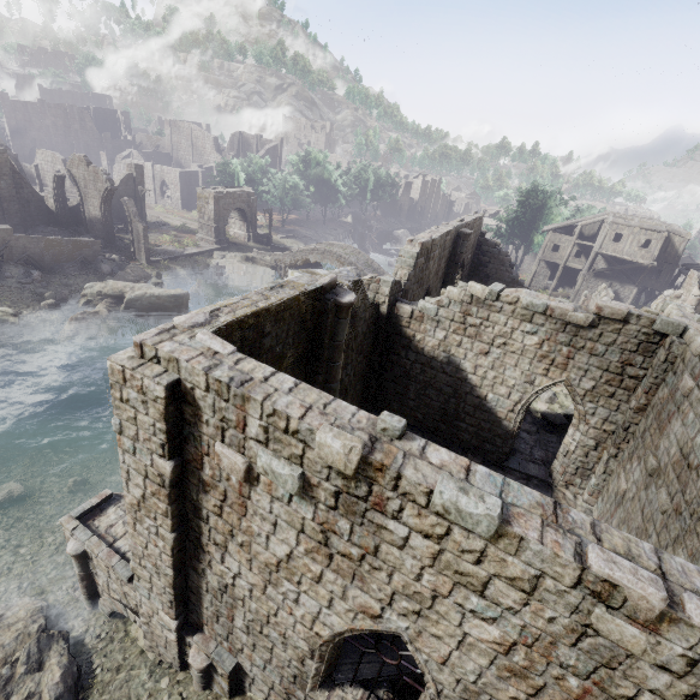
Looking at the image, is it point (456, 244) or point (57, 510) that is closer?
point (57, 510)

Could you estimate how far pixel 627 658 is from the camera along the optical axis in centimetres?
383

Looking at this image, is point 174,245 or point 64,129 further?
point 64,129

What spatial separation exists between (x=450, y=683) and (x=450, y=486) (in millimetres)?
3319

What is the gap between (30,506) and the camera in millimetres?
15094

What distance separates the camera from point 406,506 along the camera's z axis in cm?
454

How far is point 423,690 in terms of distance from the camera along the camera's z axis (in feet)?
20.3

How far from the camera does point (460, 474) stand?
4492 millimetres

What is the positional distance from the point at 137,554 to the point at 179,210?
203 feet

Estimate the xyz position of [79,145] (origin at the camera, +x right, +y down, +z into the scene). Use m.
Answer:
(-51.95, -39.39, 75.04)

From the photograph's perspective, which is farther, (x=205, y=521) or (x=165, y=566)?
(x=165, y=566)

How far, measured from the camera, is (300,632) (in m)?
6.69

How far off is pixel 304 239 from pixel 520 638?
202ft

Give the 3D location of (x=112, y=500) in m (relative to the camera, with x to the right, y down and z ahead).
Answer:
(-6.93, 4.38, 11.54)

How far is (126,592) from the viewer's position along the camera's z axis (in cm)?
987

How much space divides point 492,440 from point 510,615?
1072cm

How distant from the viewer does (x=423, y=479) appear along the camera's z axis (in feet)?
14.3

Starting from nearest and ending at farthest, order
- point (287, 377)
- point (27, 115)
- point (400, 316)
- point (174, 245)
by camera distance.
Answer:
point (287, 377), point (400, 316), point (174, 245), point (27, 115)

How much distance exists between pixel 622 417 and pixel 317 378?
9844mm

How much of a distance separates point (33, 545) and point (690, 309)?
2334 cm

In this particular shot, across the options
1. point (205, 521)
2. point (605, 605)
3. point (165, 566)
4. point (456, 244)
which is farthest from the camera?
point (456, 244)

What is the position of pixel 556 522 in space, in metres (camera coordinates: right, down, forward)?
(2.22, 1.85, 4.09)

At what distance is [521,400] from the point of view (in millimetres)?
13382
